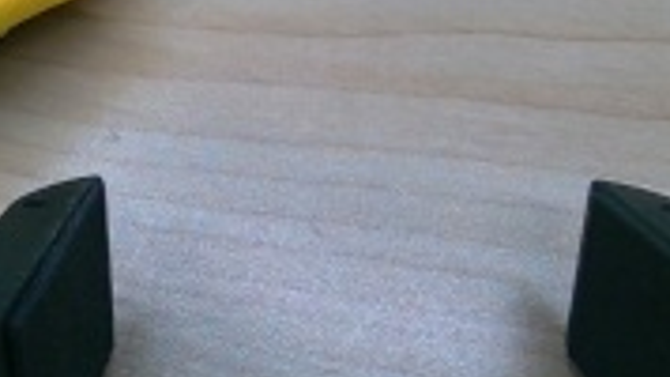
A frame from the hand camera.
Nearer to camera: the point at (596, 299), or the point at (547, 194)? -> The point at (596, 299)
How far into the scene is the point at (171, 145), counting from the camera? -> Approximately 12.2 centimeters
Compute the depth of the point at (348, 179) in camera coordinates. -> Approximately 12.1 centimeters
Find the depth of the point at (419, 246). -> Approximately 11.7 centimeters
